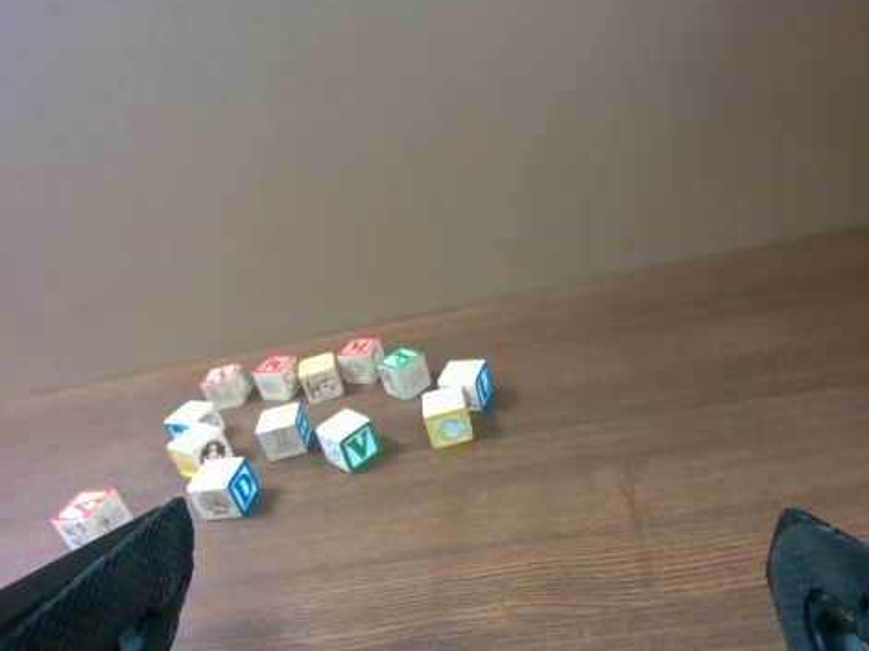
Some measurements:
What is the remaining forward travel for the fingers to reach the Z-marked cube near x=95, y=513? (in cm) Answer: roughly 23.4cm
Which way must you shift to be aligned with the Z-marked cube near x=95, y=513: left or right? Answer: left
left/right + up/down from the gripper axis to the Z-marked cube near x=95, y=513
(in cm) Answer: left: 26.2cm / down: 21.5cm
